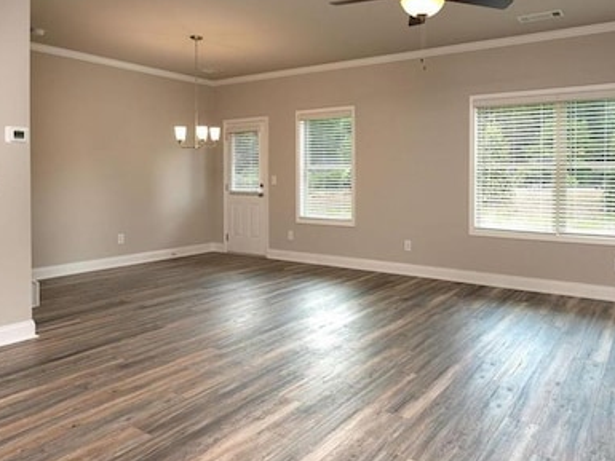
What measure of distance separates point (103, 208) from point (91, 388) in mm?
4296

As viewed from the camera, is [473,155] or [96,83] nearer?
[473,155]

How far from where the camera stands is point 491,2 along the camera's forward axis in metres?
3.02

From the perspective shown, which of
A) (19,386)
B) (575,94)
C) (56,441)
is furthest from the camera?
(575,94)

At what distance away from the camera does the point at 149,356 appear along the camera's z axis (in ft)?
12.2

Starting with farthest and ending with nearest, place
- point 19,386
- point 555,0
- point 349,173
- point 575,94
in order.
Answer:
point 349,173, point 575,94, point 555,0, point 19,386

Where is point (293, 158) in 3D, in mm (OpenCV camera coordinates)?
(-185, -1095, 7357)

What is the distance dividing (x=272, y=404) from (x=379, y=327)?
1515mm

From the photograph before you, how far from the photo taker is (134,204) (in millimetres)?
7439

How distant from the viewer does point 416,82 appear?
595cm

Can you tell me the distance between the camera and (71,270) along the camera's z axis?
679 centimetres

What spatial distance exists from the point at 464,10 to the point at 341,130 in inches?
110

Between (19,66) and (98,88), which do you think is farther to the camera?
(98,88)

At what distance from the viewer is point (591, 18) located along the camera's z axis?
4334 mm

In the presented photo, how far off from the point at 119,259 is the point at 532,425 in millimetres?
6137

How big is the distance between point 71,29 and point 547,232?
5627 millimetres

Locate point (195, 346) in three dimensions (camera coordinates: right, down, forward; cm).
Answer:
(-81, 86, 388)

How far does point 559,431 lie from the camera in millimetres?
2411

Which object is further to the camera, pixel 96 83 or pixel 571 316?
pixel 96 83

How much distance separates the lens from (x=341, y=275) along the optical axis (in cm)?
637

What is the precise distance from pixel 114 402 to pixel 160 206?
16.6ft

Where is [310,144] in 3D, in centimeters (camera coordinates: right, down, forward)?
(7, -129, 722)

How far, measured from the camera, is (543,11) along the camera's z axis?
4.24 m
